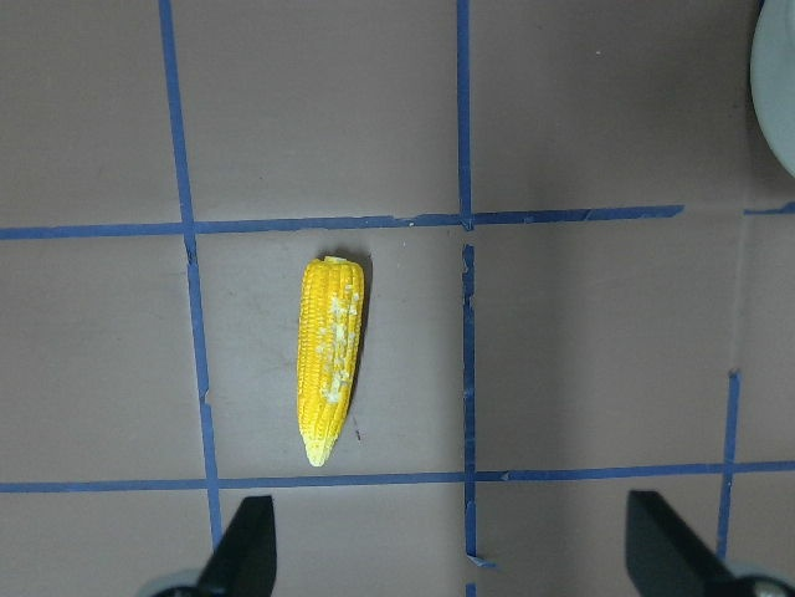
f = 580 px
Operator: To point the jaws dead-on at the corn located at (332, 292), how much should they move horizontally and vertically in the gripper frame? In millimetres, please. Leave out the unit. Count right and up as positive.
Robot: -70, 29
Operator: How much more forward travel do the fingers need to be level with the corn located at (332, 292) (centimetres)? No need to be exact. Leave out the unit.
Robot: 31
